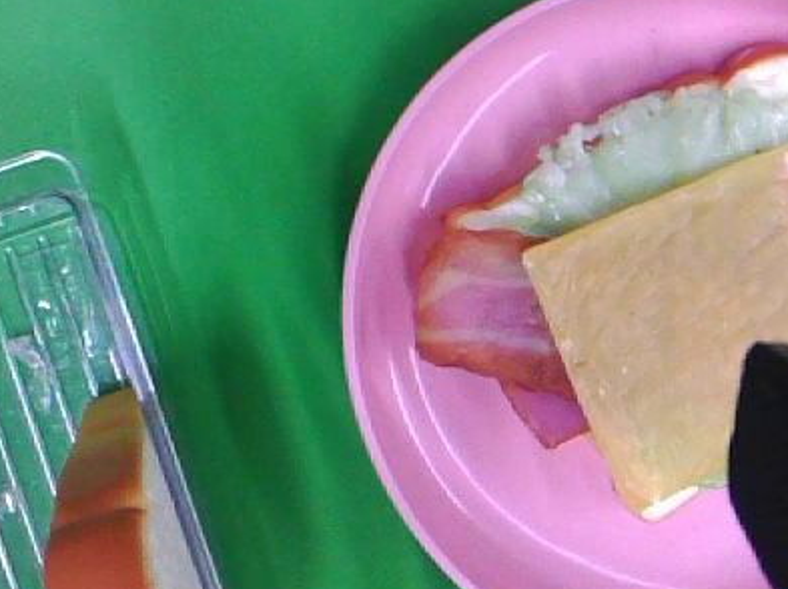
Suppose a fan blew on the cheese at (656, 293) from the side that faces the centre of the picture. Which way would it get pushed, right or left?
Right

If this photo were rotated 180 degrees, would the cheese end up right of centre?
No

